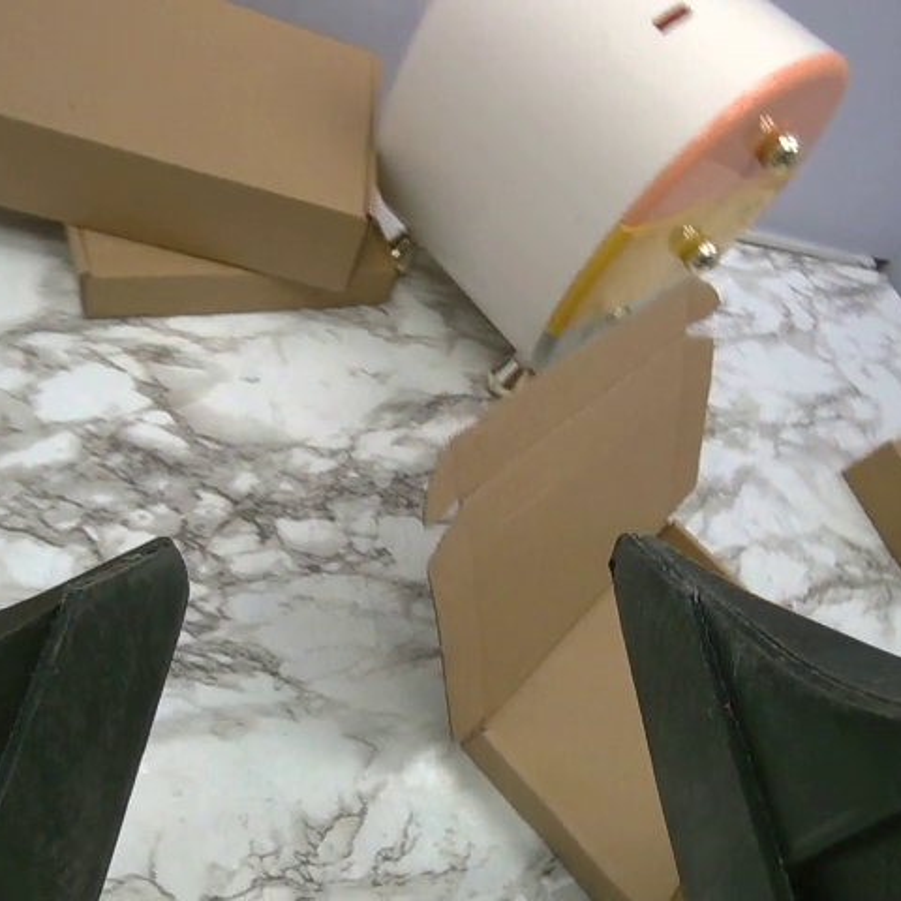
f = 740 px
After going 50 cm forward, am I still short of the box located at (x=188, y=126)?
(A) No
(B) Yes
(A) No
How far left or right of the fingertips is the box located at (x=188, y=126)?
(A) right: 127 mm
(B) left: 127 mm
(B) left: 127 mm
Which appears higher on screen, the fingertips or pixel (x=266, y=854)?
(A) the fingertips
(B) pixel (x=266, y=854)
(A) the fingertips
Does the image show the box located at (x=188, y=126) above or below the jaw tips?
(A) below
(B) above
(B) above
